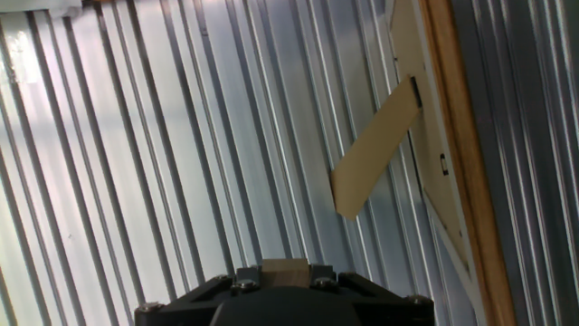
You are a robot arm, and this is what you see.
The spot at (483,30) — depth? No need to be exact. 22 inches.
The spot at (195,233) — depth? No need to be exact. 21 inches.
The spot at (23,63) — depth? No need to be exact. 20 inches.
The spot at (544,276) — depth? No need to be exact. 23 inches.
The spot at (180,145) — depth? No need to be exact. 21 inches.
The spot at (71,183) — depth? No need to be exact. 20 inches.
